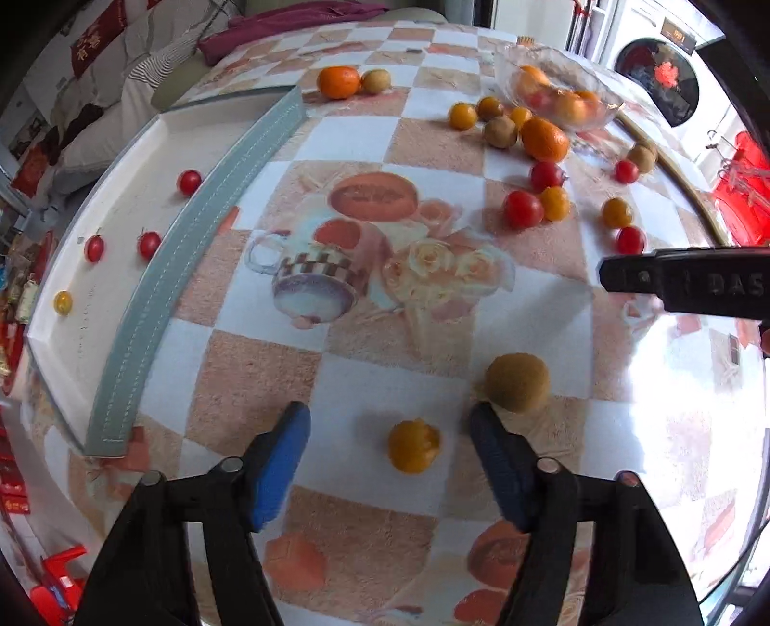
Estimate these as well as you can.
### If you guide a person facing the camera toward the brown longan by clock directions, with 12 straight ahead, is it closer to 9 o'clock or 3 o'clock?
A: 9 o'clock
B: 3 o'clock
A

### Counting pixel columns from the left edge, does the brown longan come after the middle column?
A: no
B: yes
B

